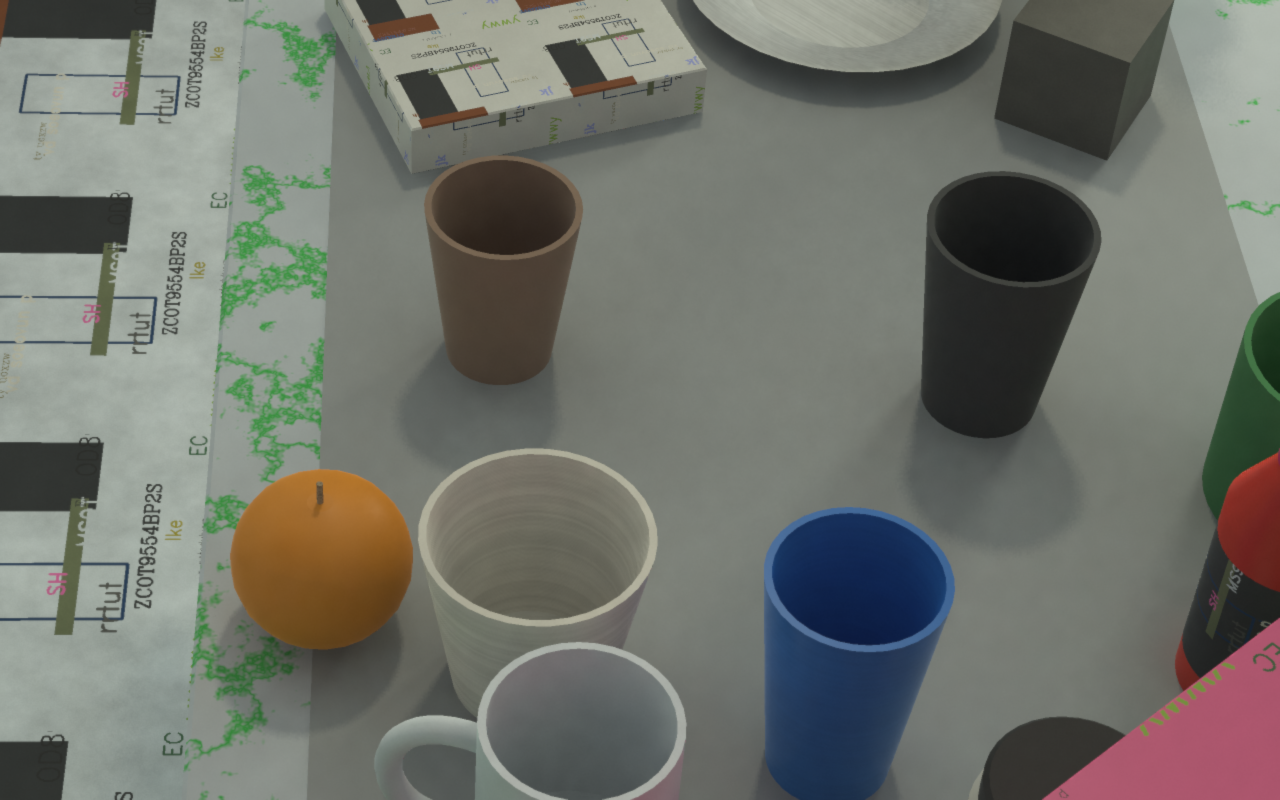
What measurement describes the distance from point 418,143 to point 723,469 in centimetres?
23.0

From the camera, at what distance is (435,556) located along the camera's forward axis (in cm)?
100.9

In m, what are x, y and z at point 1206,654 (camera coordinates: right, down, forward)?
(0.219, 0.098, 1.042)

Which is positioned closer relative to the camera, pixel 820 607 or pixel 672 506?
pixel 820 607

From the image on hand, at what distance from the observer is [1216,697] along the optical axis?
789mm

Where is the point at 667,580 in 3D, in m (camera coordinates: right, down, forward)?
(0.011, 0.073, 1.091)

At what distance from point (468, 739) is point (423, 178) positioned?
393 mm

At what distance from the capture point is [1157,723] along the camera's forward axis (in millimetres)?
780

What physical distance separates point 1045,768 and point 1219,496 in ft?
0.83

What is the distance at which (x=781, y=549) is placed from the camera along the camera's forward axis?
97.1 centimetres

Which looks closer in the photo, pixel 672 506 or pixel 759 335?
pixel 672 506

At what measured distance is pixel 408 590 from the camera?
3.538ft

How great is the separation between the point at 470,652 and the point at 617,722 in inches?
2.47

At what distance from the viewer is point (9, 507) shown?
77.54 inches

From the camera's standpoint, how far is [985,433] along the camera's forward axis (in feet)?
3.79

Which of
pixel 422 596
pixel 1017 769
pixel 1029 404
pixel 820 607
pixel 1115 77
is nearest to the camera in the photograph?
pixel 1017 769

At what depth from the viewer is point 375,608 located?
3.361 ft

